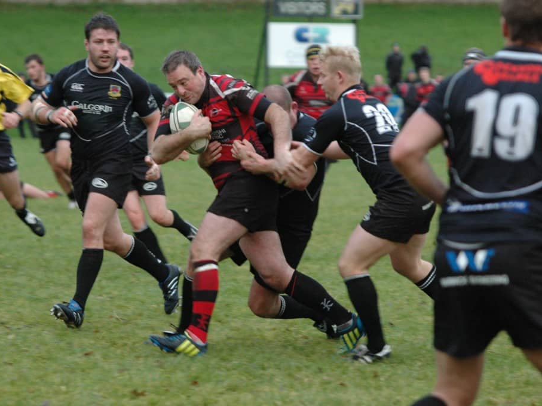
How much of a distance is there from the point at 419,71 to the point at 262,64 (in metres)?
26.5

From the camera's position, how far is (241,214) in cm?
1017

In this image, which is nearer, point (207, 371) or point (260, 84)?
point (207, 371)

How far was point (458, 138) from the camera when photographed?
6.06 m

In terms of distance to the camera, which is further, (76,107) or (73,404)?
(76,107)

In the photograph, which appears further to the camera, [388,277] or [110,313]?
[388,277]

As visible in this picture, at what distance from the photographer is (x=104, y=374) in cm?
957

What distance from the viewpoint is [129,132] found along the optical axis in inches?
504

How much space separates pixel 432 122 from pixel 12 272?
10188 millimetres

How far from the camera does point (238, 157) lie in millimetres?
10288

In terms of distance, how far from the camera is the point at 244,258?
11.4 meters

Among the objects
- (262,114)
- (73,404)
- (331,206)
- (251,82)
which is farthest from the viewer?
(251,82)

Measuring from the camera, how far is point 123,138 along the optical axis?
495 inches

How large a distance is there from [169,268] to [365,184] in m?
17.4

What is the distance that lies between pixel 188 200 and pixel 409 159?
19545mm

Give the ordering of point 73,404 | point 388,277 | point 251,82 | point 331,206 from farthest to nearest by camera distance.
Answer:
1. point 251,82
2. point 331,206
3. point 388,277
4. point 73,404

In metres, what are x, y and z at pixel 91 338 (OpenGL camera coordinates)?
(-1.27, -0.96, -11.17)

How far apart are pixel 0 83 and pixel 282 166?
6852mm

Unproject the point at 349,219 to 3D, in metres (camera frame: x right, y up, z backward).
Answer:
(1.11, -0.23, -22.14)

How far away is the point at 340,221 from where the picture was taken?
21.8m

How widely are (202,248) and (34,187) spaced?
722 inches

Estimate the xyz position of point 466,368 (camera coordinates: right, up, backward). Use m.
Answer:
(0.76, -0.64, -6.14)

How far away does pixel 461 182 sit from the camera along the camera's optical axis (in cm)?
612
